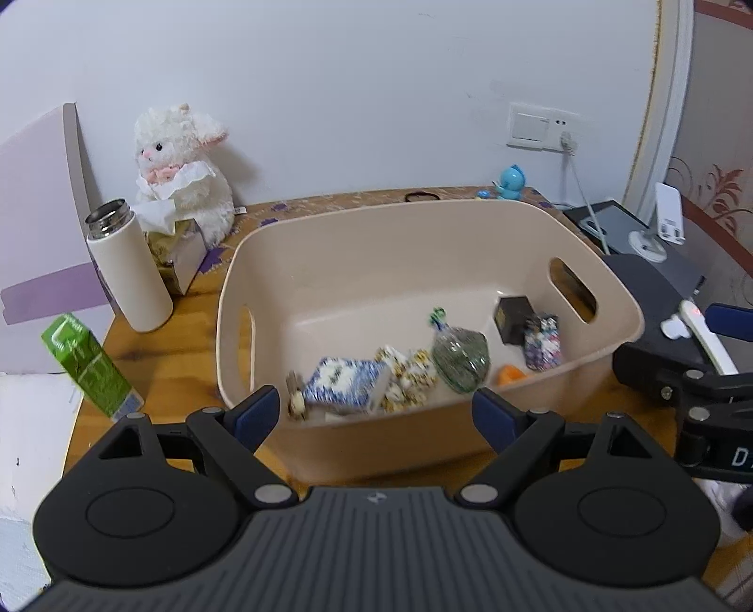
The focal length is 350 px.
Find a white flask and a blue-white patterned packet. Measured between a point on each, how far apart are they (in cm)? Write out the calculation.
White flask: pixel (126, 268), depth: about 30.0 cm
Blue-white patterned packet: pixel (346, 384), depth: about 27.5 cm
Offset across the image: about 26.1 cm
Depth offset = 30.0 - 27.5 = 2.5 cm
Distance = sqrt(offset across the image^2 + depth offset^2) = sqrt(26.1^2 + 2.5^2) = 26.2 cm
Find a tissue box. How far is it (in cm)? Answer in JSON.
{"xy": [181, 254], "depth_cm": 39.7}
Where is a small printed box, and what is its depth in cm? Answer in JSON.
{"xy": [543, 342], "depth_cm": 29.9}
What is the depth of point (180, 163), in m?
0.407
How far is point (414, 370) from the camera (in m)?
0.295
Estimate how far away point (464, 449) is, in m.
0.238
